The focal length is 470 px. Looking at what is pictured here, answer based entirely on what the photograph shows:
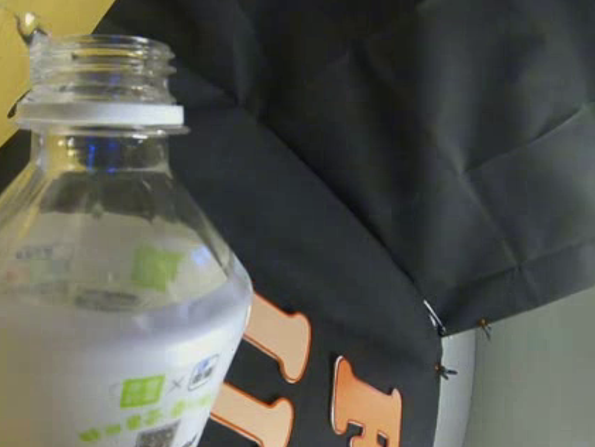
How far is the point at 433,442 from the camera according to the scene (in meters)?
1.153

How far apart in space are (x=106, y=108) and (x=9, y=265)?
29 millimetres

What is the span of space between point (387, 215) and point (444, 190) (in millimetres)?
169

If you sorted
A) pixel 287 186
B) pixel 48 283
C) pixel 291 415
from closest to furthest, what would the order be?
pixel 48 283
pixel 291 415
pixel 287 186

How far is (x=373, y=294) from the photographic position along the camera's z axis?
1.051 m

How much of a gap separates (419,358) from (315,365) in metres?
0.515

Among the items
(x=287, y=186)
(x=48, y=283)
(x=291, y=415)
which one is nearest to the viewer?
(x=48, y=283)

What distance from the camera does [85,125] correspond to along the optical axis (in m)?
0.058

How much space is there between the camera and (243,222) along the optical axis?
783 mm

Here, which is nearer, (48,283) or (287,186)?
(48,283)

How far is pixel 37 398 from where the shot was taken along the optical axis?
0.164 ft

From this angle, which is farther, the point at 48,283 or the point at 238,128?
the point at 238,128

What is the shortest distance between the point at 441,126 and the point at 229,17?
54.3cm

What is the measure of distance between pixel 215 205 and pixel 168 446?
698mm

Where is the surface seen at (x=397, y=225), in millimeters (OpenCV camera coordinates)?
(253, 1, 1105)

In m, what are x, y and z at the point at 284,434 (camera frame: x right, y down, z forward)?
(0.010, 0.378, 0.673)

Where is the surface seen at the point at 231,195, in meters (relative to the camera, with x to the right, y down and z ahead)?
(-0.115, -0.053, 0.785)

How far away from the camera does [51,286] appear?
0.167ft

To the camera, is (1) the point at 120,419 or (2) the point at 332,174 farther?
(2) the point at 332,174

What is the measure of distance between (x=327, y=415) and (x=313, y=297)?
0.248 m

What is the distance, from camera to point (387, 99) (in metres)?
0.981

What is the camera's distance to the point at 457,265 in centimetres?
122.5

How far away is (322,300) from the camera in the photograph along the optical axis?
878 millimetres
